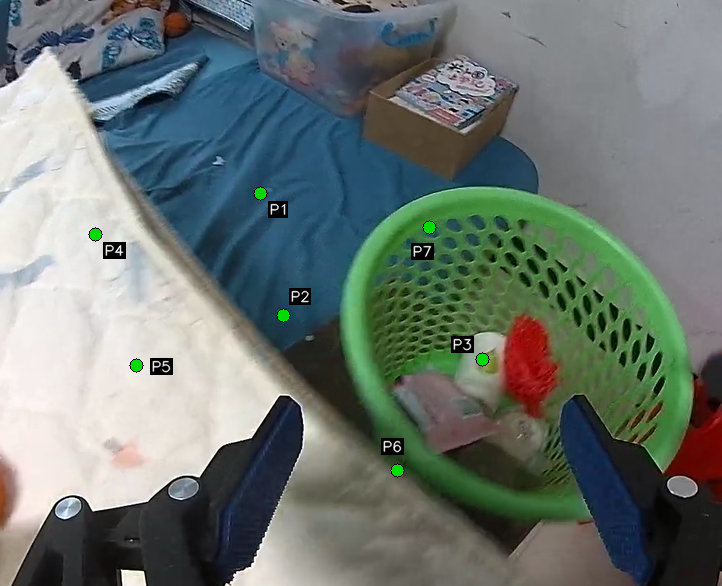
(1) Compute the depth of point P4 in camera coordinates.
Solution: about 24.8cm
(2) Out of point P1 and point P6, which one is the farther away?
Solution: point P1
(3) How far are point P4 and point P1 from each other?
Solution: about 49.1cm
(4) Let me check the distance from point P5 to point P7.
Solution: about 24.4cm
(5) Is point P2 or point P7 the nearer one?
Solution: point P7
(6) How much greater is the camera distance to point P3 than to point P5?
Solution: about 24.9cm
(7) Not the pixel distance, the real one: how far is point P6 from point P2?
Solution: about 43.5cm
